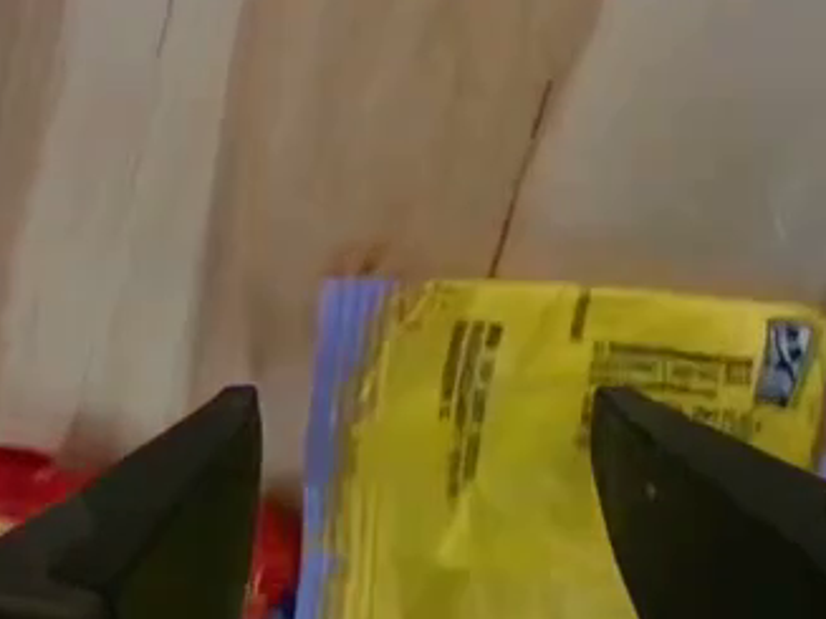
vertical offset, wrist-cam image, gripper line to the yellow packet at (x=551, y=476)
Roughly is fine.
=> Down by 1 cm
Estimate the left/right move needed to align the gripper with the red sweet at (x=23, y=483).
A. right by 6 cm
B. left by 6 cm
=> B. left by 6 cm
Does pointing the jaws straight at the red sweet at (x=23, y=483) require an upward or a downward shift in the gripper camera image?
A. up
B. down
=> B. down
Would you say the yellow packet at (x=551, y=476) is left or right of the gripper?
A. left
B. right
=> B. right
